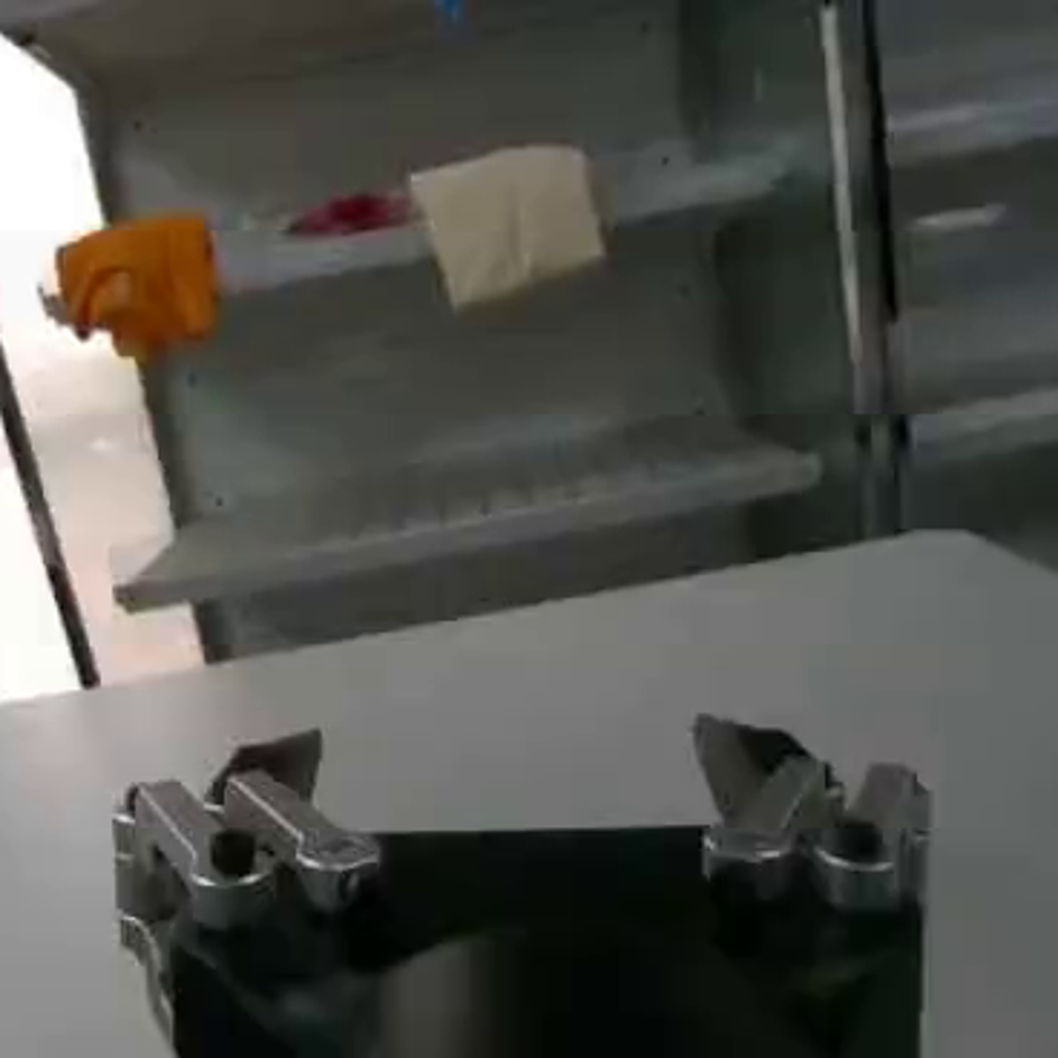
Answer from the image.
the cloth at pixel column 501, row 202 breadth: 7.6 inches
